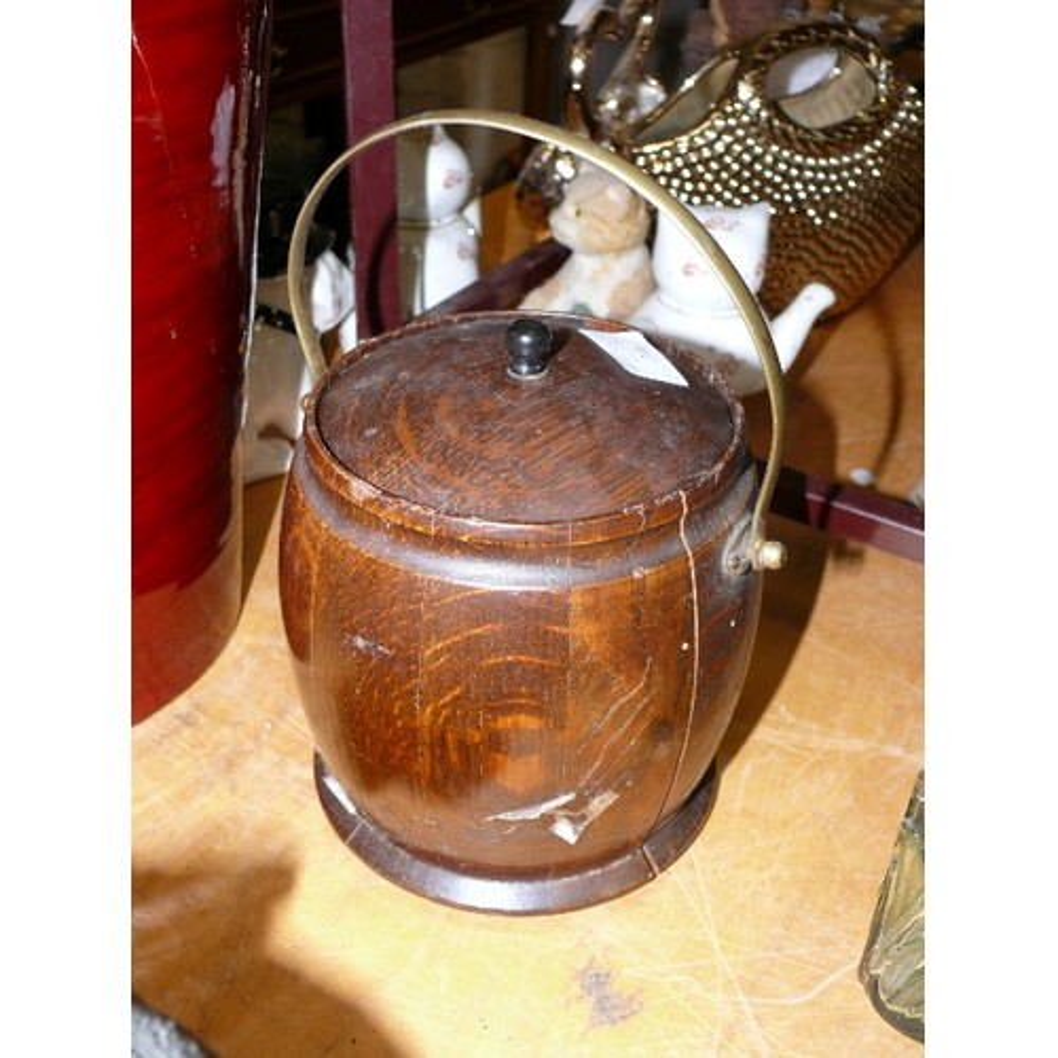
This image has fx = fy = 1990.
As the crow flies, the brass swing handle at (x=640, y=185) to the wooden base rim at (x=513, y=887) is 25 centimetres.
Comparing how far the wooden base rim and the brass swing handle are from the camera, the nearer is the brass swing handle.
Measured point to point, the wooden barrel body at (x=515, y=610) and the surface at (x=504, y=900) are 14 centimetres apart.
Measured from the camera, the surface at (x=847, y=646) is 87 centimetres away.
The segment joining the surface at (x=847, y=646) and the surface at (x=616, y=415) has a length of 26 centimetres.
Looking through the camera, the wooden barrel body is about 62 centimetres away.
